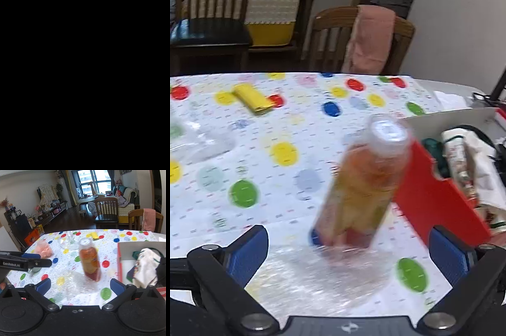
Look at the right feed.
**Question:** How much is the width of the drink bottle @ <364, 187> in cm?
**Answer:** 5.9cm.

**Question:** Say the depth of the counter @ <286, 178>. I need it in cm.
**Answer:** 43.4cm.

